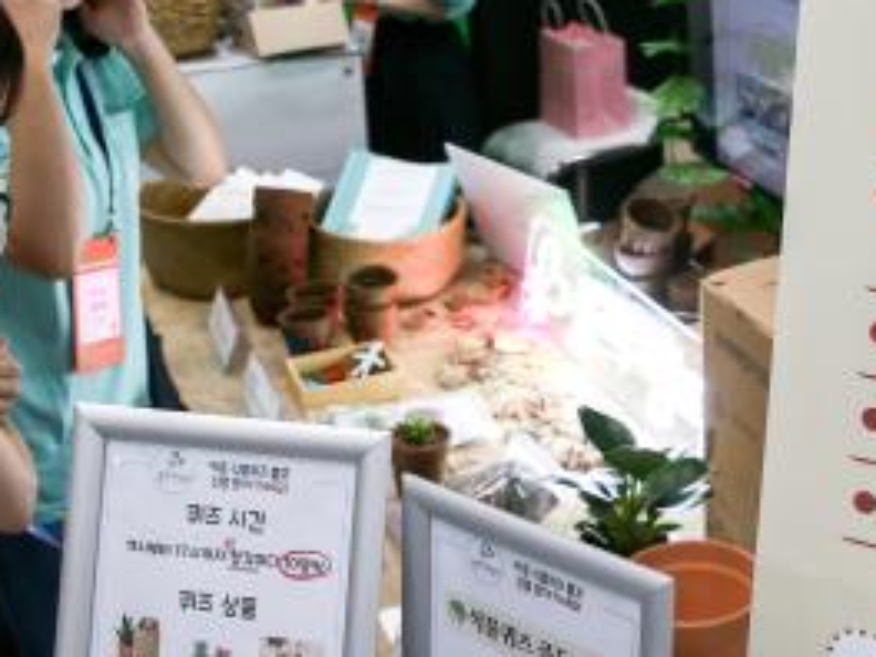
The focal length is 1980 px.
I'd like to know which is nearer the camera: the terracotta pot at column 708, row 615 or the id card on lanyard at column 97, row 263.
terracotta pot
